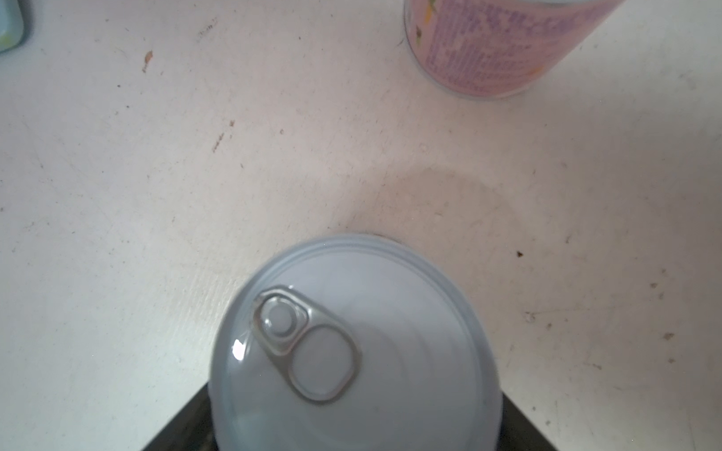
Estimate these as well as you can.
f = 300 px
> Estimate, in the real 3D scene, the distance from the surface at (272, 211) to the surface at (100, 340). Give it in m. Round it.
0.11 metres.
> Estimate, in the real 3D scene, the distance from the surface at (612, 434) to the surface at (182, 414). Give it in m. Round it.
0.17 metres.
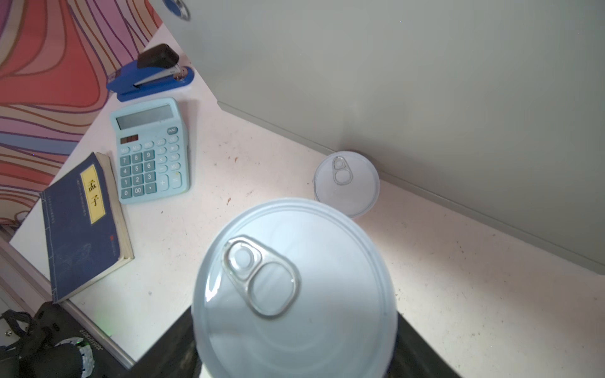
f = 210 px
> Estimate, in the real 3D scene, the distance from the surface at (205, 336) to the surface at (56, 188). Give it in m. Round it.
0.47 metres.
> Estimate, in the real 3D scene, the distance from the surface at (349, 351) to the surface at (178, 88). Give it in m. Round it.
0.46 metres.
